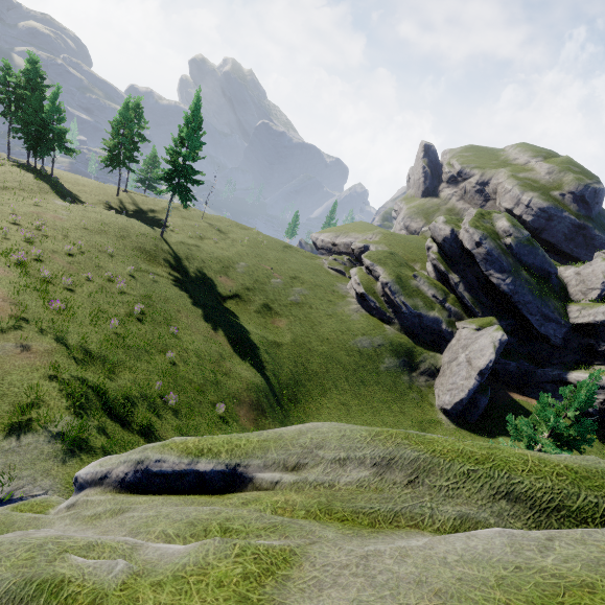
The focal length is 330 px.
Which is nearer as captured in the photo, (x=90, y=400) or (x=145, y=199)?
(x=90, y=400)

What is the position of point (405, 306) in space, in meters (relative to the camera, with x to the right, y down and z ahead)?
(11.69, 0.43, 38.09)

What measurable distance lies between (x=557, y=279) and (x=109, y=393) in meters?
42.0

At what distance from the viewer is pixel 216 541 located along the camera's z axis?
266 cm

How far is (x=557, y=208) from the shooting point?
51.3m

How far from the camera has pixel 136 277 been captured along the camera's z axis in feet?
87.9

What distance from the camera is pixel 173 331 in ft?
75.0

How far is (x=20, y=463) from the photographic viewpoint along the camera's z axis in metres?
9.25

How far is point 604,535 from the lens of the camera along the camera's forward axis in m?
2.16

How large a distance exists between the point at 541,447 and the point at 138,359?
2099cm

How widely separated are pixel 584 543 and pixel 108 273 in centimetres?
2769

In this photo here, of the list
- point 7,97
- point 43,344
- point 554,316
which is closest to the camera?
point 43,344

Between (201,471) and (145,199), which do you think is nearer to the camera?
(201,471)

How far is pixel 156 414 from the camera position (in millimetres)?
15047

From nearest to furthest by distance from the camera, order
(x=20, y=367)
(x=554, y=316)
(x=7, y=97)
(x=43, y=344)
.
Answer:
(x=20, y=367) → (x=43, y=344) → (x=554, y=316) → (x=7, y=97)

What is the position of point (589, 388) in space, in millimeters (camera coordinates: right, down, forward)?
(13311, 3951, 15865)

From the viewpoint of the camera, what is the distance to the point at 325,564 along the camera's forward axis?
7.80 feet

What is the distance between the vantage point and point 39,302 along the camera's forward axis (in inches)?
660

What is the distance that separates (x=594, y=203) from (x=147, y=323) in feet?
223

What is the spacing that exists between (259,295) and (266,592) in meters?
34.7

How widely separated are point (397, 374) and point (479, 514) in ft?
106

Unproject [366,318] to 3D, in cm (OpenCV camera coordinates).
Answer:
(728, 175, 3849)
